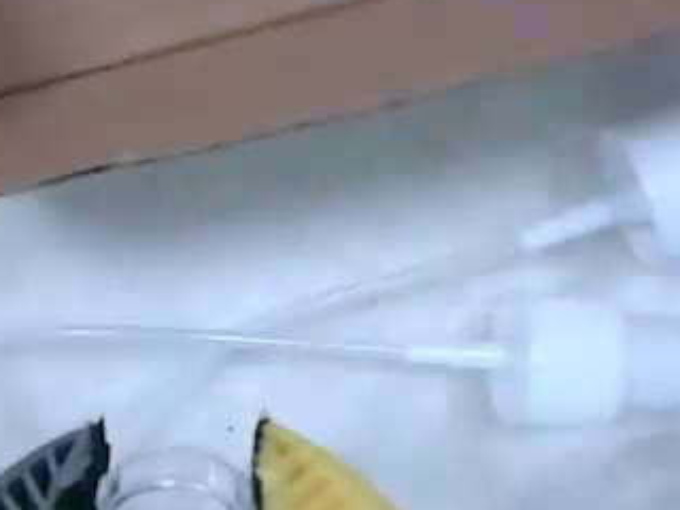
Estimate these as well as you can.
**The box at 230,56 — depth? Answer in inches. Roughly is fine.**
Approx. 6 in

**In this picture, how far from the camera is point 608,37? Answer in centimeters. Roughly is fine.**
Approx. 12 cm

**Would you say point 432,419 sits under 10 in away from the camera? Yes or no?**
Yes

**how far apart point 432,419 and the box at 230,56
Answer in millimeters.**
Approx. 77 mm

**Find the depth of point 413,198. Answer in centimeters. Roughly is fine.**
Approx. 17 cm

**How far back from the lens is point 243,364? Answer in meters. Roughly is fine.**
Approx. 0.17 m

